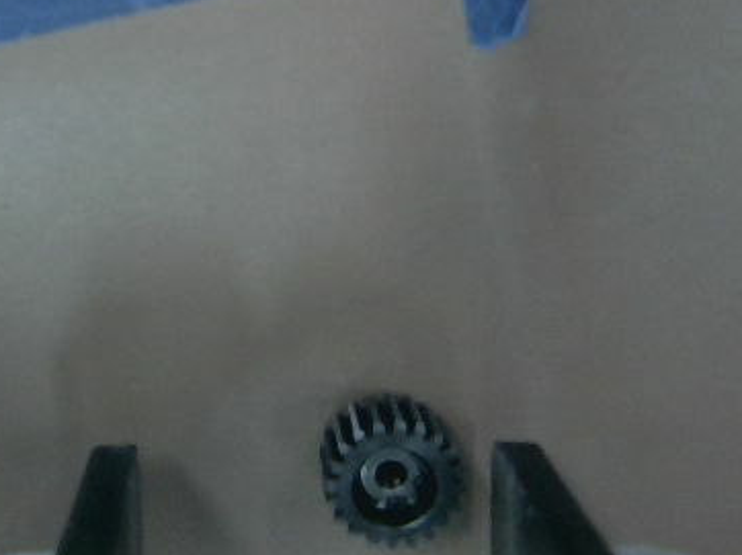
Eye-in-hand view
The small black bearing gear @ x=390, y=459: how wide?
approx. 0.9 in
